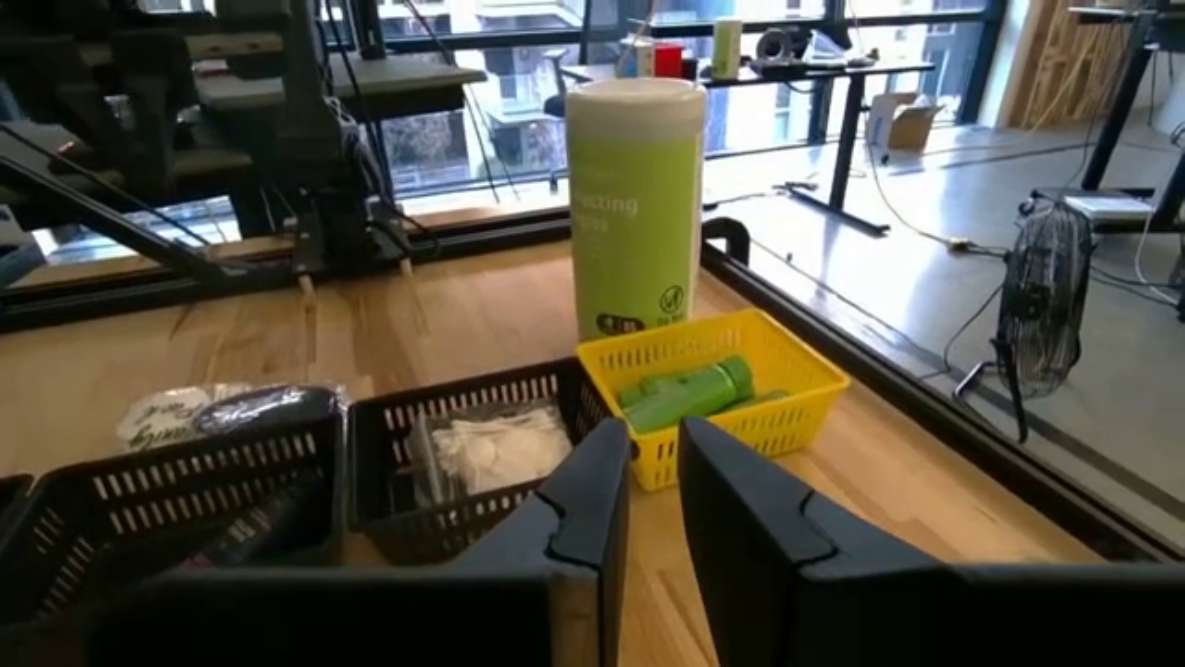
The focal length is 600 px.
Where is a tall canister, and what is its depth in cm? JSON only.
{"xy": [636, 117], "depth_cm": 41.2}
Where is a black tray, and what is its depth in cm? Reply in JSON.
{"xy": [421, 536], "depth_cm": 31.1}
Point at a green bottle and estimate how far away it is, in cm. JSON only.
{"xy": [713, 388], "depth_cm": 39.5}
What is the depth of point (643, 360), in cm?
44.7
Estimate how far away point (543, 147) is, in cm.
350.8
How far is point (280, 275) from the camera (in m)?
0.658
